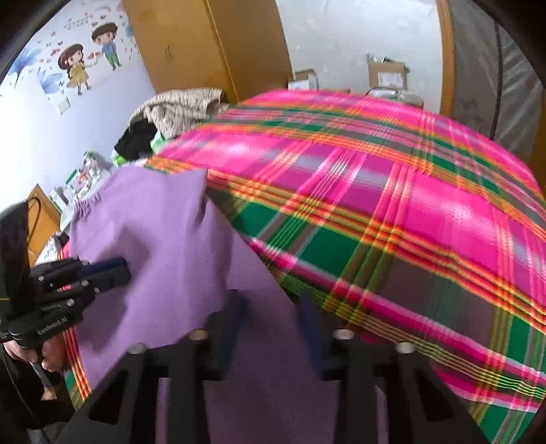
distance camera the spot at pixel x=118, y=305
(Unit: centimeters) 15.2
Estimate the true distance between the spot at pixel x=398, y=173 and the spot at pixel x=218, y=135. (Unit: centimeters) 31.1
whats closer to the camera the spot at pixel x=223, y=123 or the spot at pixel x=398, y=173 spot at pixel x=398, y=173
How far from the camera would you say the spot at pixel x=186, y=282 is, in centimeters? 14.4
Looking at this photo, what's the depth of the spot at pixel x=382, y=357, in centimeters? 6.1
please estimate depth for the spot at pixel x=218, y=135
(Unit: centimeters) 34.8
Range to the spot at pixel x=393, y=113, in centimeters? 30.2
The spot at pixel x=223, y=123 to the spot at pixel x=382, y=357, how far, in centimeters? 45.7
